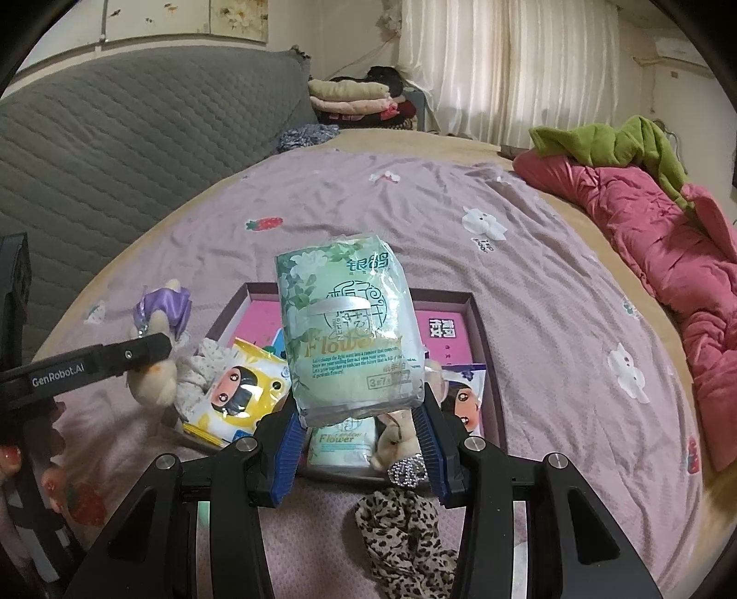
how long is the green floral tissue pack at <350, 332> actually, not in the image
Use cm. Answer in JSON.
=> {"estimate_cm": 7.2}
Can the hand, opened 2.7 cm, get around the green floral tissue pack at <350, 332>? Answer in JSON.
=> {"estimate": false}
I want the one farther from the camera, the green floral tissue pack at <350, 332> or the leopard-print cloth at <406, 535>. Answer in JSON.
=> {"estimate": "leopard-print cloth"}
